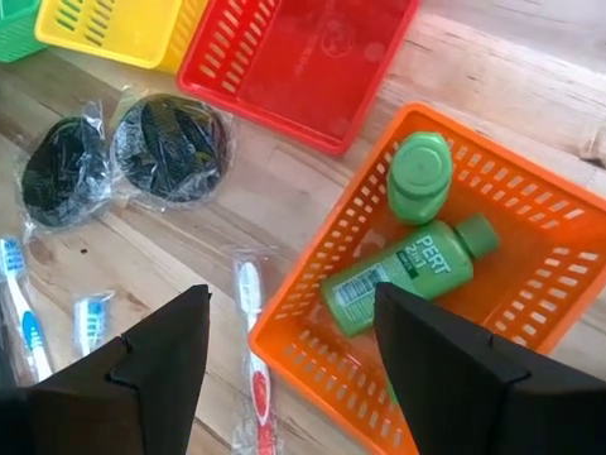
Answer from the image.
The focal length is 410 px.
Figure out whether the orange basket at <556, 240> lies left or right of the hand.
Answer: right
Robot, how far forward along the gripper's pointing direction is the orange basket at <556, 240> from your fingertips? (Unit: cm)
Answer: 10.2
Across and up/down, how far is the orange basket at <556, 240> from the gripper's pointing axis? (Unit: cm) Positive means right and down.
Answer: 14.5, 2.5
